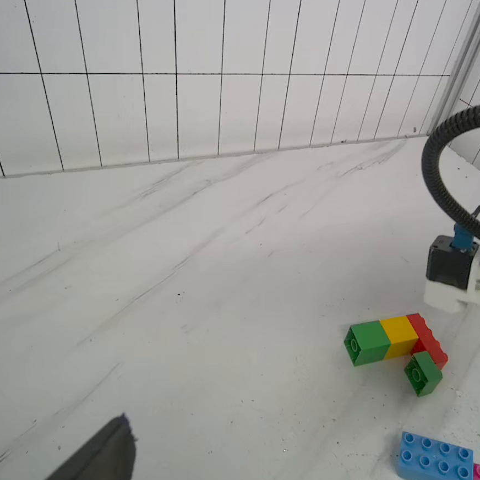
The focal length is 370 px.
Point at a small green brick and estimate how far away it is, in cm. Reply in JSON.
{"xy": [365, 340], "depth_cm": 40.9}
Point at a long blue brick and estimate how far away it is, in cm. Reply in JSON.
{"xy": [435, 464], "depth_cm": 8.5}
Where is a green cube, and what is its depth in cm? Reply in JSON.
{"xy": [424, 375], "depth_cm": 39.7}
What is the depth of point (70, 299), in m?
0.408
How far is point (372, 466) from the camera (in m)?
0.348
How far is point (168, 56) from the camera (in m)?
0.556
